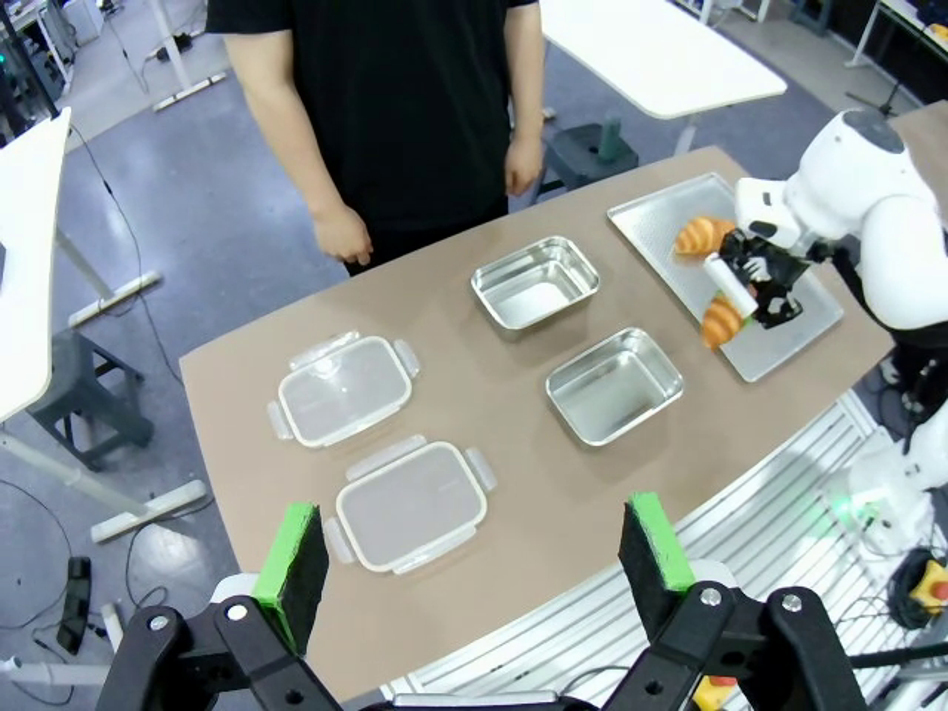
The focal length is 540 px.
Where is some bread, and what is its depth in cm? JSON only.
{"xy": [702, 236], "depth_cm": 88.8}
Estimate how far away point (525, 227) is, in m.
0.94
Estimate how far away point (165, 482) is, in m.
1.64
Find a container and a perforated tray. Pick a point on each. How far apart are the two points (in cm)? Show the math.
Container: pixel (538, 282), depth ≈ 88.8 cm
Perforated tray: pixel (649, 221), depth ≈ 95.7 cm
Offset in the image plane ≈ 26.1 cm
Depth offset = 95.7 − 88.8 = 6.9 cm
Straight-line distance = √(offset in the image plane² + depth offset²) = √(26.1² + 6.9²) = 27.0 cm
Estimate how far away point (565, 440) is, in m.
0.75
